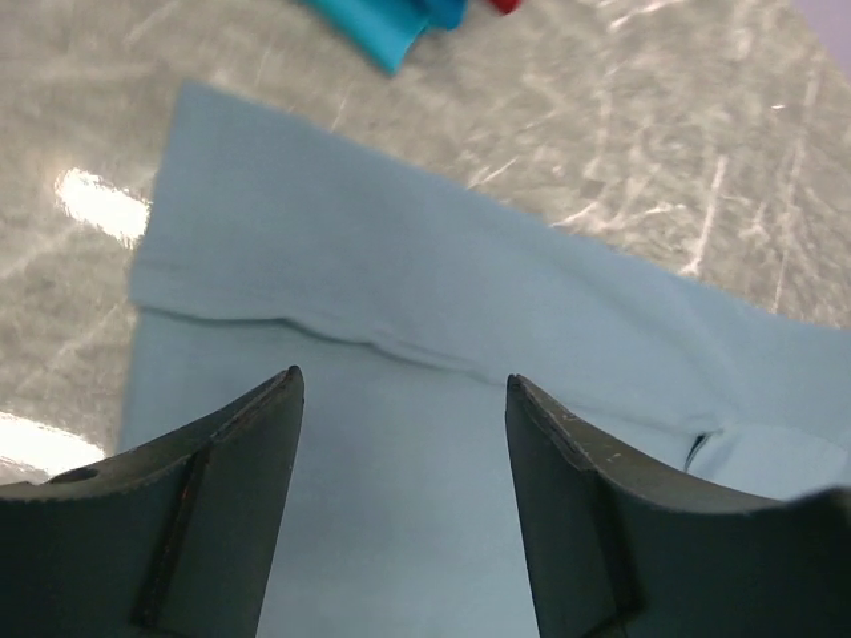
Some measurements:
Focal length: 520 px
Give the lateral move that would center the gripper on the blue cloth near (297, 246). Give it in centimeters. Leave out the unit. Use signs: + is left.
5.8

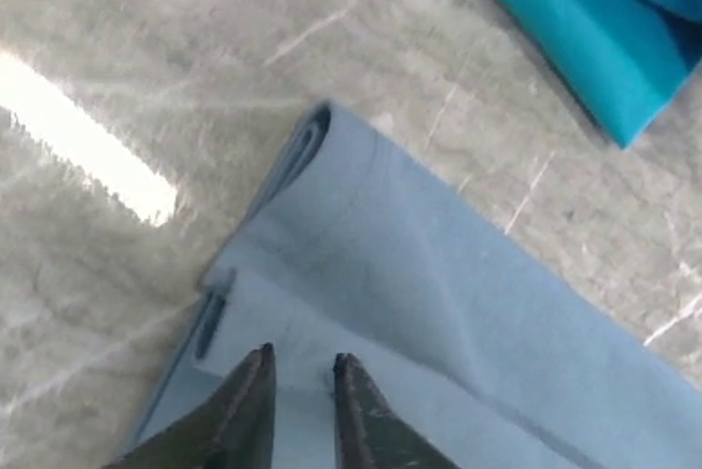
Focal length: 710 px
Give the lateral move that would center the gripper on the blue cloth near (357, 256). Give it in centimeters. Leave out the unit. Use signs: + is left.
-1.3

